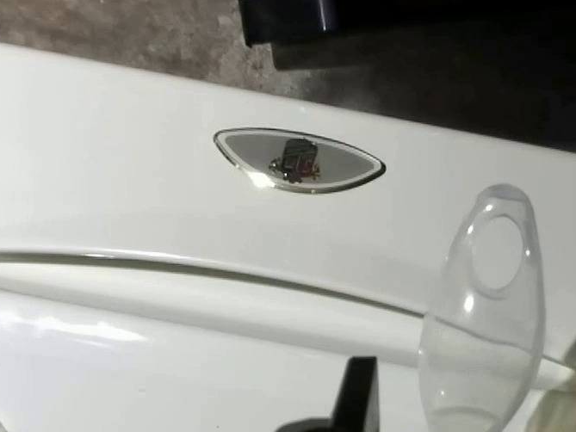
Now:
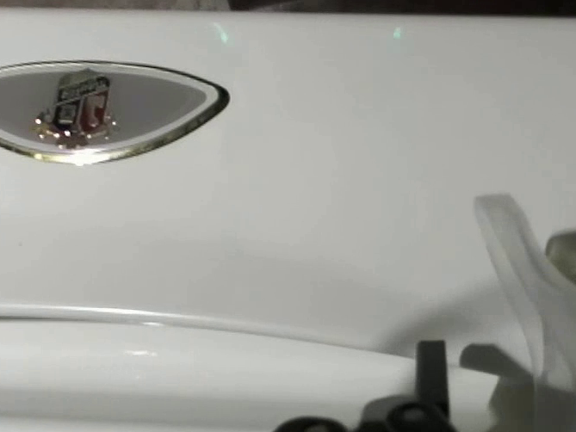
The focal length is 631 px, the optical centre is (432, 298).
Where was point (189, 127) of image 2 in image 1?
[361, 182]
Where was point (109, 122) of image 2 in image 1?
[315, 172]
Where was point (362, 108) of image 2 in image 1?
[462, 188]
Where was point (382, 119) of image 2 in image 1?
[474, 196]
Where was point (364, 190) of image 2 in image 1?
[460, 235]
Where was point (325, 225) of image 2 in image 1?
[436, 251]
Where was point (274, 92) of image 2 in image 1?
[412, 170]
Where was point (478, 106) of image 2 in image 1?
[529, 198]
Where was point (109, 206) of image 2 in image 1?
[311, 220]
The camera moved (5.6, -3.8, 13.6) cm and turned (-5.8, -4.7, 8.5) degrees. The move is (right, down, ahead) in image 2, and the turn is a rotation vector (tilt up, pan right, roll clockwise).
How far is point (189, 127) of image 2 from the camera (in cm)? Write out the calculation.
Match in image 1: (361, 182)
Lens distortion: small
Without the rotation = (361, 182) rotated by (5.8, 4.7, -8.5) degrees = (390, 124)
Shift in x = 390 - 189 = 201 px
Pixels from centre = 390 - 432 = -42 px
Depth = (focal length * move right - pixels from centre * move ahead) / shift = (631 * 5.6 - (-42) * 13.6) / 201 = (3533.6 - (-571.2)) / 201 = 4104.8 / 201 = 20.4 cm
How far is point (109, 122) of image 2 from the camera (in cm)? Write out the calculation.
Match in image 1: (315, 172)
Lens distortion: small
Without the rotation = (315, 172) rotated by (5.8, 4.7, -8.5) degrees = (343, 122)
Shift in x = 343 - 109 = 234 px
Pixels from centre = 343 - 432 = -89 px
Depth = (focal length * move right - pixels from centre * move ahead) / shift = (631 * 5.6 - (-89) * 13.6) / 234 = (3533.6 - (-1210.4)) / 234 = 4744 / 234 = 20.3 cm
